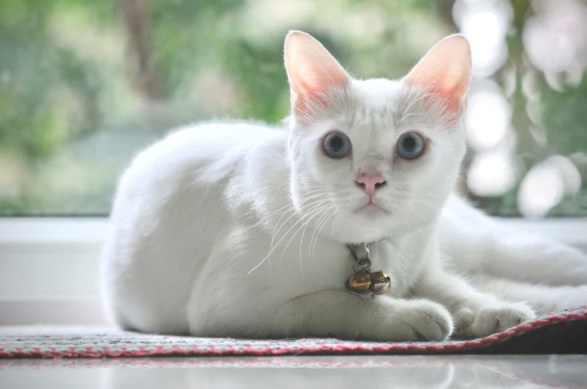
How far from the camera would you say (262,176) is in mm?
1331

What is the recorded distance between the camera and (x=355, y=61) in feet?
7.36

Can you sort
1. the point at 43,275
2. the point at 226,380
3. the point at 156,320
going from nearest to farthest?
the point at 226,380
the point at 156,320
the point at 43,275

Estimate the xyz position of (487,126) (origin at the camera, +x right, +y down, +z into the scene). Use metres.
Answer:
(0.73, -0.26, 2.30)

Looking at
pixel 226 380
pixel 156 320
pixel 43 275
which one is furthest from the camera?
pixel 43 275

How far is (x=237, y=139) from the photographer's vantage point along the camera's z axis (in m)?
1.56

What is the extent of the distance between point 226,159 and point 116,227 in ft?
1.23

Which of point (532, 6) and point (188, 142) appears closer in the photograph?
point (188, 142)

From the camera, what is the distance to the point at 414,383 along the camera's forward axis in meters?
0.78

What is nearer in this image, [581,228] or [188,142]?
[188,142]

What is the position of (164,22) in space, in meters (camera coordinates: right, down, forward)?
(-0.47, -0.63, 2.23)

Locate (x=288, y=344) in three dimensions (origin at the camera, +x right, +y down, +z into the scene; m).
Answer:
(-0.01, 0.25, 1.01)

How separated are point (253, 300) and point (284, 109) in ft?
3.92

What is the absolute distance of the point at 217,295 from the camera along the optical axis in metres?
1.26

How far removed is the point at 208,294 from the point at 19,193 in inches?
50.3

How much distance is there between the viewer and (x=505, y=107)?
229 cm

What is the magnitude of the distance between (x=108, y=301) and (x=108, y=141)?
31.2 inches

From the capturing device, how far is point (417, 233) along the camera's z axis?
4.35ft

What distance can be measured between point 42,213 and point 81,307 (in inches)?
15.8

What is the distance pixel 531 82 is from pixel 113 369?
1.95m

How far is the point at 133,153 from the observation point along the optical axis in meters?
2.25

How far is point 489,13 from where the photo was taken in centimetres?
227

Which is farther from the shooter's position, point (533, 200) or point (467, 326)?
point (533, 200)
